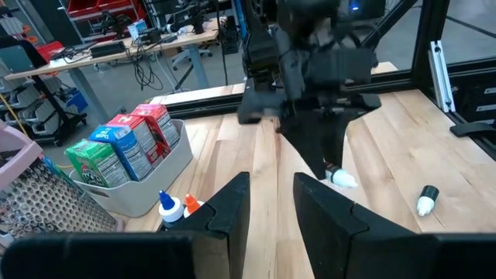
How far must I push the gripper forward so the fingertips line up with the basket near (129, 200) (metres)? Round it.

It's 0.25 m.

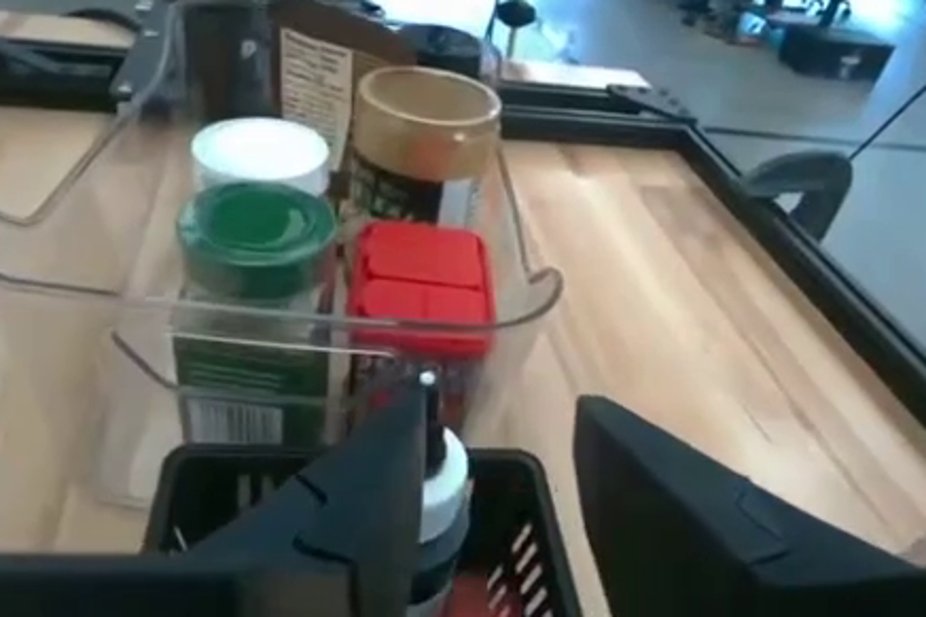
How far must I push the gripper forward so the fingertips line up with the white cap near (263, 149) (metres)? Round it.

It's 0.14 m.

